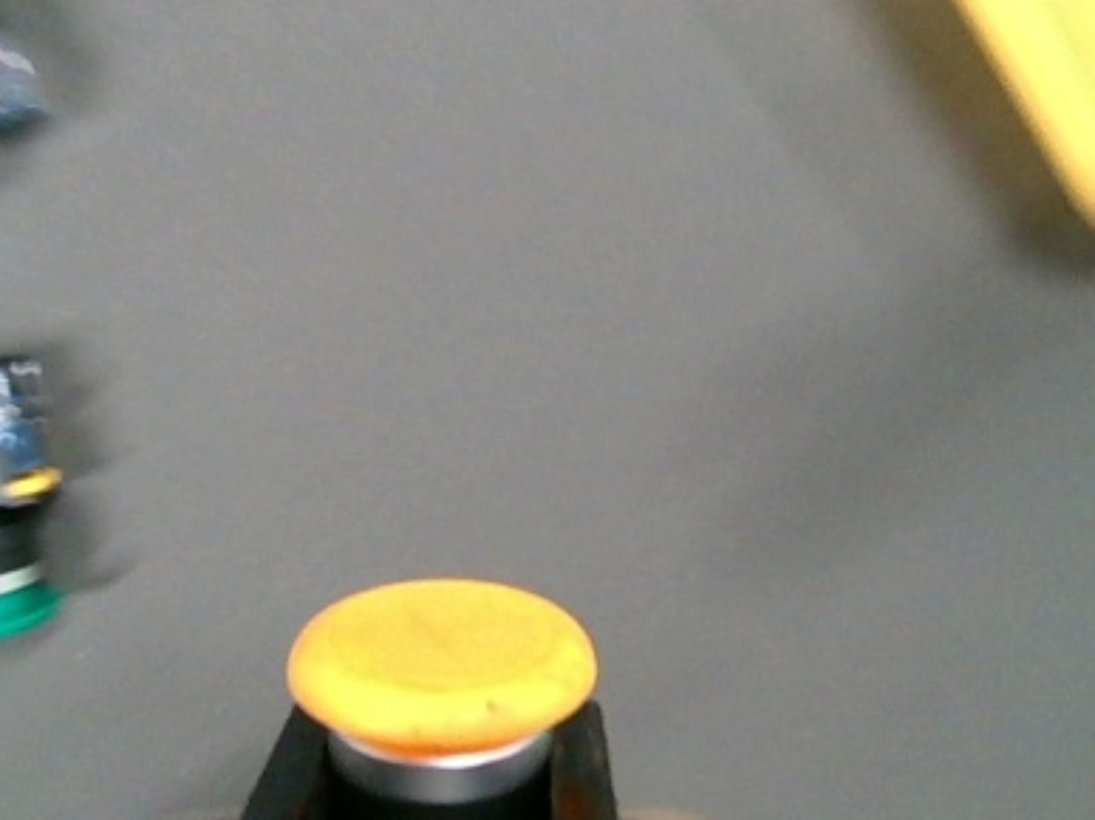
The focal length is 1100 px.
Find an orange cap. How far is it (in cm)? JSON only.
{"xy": [425, 665], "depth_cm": 13.4}
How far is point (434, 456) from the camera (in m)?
0.343
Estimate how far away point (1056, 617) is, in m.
0.377
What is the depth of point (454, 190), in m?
0.327
